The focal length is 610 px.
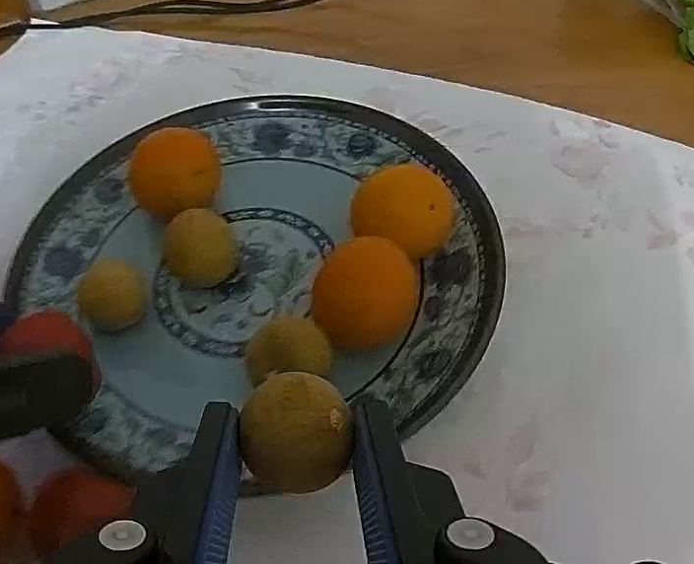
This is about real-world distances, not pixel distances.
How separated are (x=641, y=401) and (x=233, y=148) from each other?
7.47 inches

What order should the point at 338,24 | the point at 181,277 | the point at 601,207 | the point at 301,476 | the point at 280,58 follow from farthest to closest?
the point at 338,24, the point at 280,58, the point at 601,207, the point at 181,277, the point at 301,476

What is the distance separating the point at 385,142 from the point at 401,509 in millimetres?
183

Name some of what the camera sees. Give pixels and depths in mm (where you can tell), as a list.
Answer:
- curved wooden table (447, 26): 345 mm
- black cable (249, 1)

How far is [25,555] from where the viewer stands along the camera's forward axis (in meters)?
0.15

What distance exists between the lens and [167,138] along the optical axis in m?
0.22

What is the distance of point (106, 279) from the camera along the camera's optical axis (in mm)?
191

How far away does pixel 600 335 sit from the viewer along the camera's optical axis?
198mm

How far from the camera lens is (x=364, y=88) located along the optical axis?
0.990 ft

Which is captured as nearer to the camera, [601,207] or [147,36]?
[601,207]

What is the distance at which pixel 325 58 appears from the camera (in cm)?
32.7

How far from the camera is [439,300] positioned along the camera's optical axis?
20.0 cm

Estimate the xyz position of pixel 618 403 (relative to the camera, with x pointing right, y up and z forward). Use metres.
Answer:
(0.088, -0.039, 0.181)

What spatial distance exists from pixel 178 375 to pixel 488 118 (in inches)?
7.30

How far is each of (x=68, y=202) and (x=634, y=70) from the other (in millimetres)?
309

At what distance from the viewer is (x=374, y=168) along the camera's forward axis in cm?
24.3

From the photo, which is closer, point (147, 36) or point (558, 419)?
point (558, 419)

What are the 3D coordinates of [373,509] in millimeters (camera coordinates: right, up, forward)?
(4, -36, 91)
